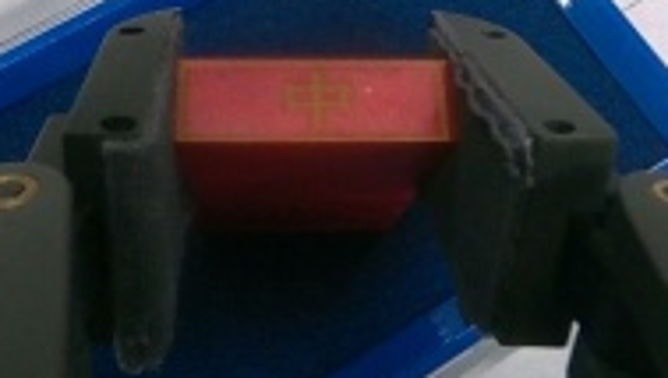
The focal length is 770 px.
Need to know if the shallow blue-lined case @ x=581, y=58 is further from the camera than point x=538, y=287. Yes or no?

Yes.

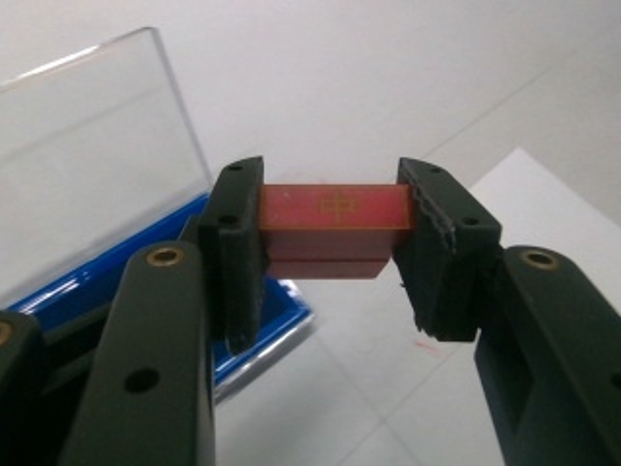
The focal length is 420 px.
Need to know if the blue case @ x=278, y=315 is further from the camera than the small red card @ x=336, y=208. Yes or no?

Yes.

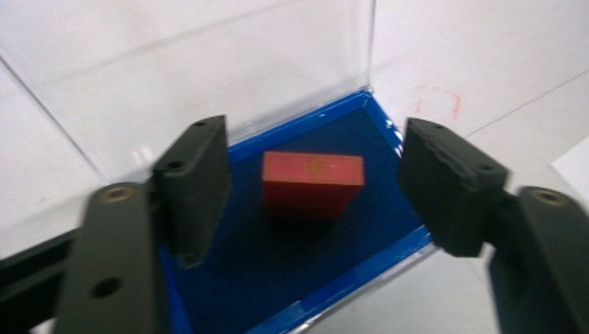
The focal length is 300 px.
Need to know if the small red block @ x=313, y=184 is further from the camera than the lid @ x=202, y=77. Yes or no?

No.

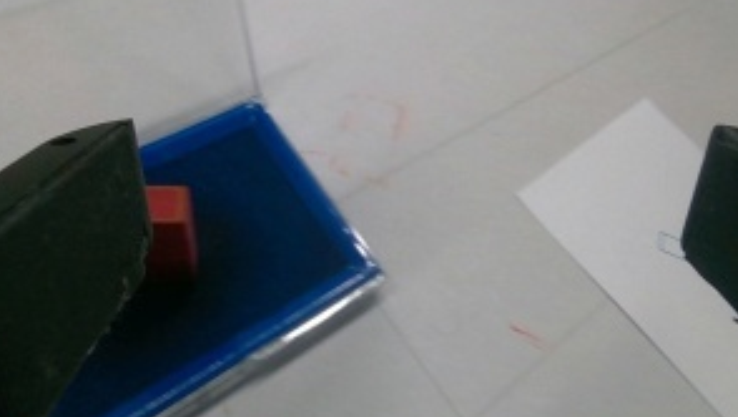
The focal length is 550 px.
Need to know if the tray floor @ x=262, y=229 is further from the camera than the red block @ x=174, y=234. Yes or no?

Yes.

